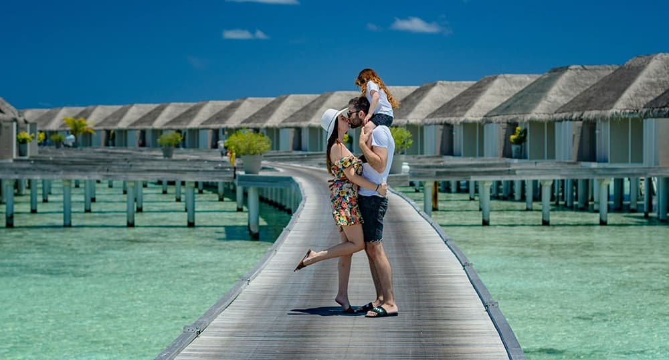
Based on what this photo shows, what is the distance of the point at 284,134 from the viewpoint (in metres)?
62.1

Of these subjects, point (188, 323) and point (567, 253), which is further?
point (567, 253)

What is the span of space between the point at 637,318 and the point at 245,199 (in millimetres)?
26759

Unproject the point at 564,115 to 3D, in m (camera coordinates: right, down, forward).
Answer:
(8.01, -2.24, 33.28)

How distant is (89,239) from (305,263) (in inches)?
714

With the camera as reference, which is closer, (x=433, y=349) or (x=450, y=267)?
(x=433, y=349)

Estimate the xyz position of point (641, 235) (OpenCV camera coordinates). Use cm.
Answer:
(802, 146, 2498)

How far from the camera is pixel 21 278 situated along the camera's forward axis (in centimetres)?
1898

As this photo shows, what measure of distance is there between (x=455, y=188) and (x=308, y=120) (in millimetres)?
15970

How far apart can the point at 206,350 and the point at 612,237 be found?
64.3 ft

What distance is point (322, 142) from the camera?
5806 centimetres

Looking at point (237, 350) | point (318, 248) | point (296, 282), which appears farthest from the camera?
point (318, 248)

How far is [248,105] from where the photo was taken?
70.9 m

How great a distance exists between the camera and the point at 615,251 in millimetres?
22359

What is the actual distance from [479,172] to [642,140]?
712 centimetres

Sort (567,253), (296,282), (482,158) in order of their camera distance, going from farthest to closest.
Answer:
(482,158) > (567,253) > (296,282)

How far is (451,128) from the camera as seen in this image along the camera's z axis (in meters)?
45.6

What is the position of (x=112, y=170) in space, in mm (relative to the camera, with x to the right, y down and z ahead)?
(-6610, -268, 28469)

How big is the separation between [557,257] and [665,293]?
476 centimetres

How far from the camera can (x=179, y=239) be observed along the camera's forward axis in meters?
25.3

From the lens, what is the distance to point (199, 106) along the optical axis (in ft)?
251

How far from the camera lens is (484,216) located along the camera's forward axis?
2803cm

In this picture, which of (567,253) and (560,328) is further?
(567,253)
